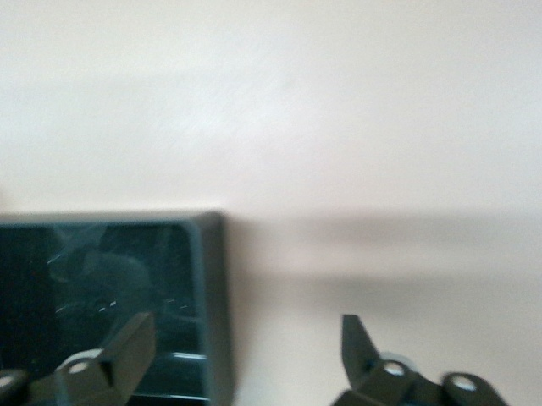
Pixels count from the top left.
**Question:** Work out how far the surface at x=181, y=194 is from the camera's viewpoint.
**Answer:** around 34.5 cm

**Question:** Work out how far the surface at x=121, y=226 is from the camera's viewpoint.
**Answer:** around 34.8 cm

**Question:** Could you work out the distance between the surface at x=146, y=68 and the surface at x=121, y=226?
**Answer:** around 16.7 cm

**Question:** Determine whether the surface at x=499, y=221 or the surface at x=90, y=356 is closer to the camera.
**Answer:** the surface at x=499, y=221

